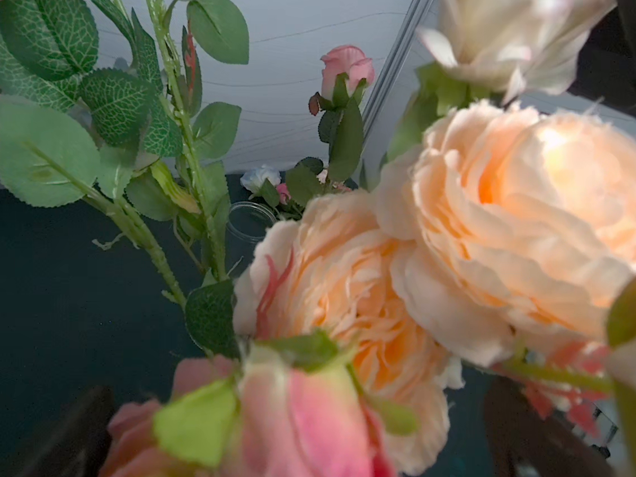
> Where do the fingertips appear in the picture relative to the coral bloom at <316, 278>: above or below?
Below.
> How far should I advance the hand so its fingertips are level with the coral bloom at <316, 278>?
Roughly 0.9 in.
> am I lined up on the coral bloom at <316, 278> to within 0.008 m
No.
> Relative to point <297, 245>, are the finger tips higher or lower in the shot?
Lower.
